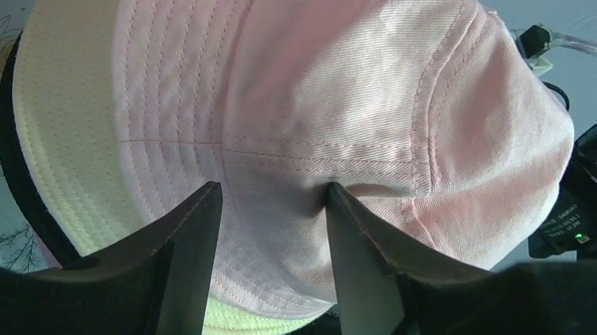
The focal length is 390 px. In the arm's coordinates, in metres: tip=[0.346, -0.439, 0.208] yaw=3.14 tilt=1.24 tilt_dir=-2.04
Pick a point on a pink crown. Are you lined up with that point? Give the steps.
Pink crown: at (338, 67)
Spot straight below the gripper: (271, 190)
Error right in the picture ≈ -0.010 m, after correcting for the viewing angle (in raw pixels, the point is right of the landing spot)
Error up in the picture ≈ 0.039 m
Picture right, in the arm's axes = (cos(yaw), sin(yaw)) = (cos(3.14), sin(3.14)) = (-1.000, 0.002)
Picture up, in the arm's axes = (-sin(yaw), cos(yaw)) = (-0.002, -1.000)
Move = error right · picture right + error up · picture up = -0.010 · (-1.000, 0.002) + 0.039 · (-0.002, -1.000) = (0.010, -0.039) m
Goal = tip + move = (0.346, -0.439) + (0.010, -0.039) = (0.356, -0.478) m
Distance to move = √(0.010² + (-0.039)²) = 0.040 m
Lined up (within 0.02 m)? 0.040 ≥ 0.02, so no
